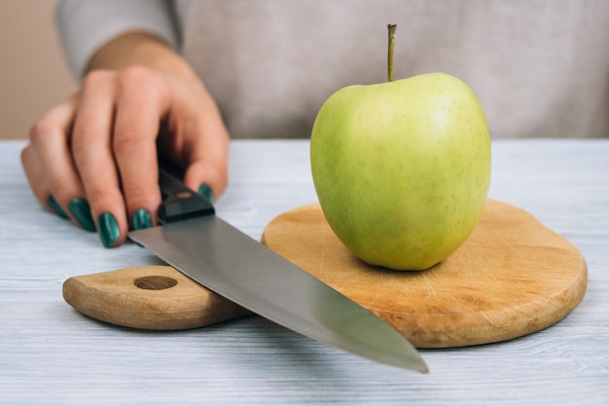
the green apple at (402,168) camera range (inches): 17
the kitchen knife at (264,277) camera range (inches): 17
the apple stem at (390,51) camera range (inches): 18
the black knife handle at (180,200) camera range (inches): 21
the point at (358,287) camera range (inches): 17
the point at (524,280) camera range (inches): 17
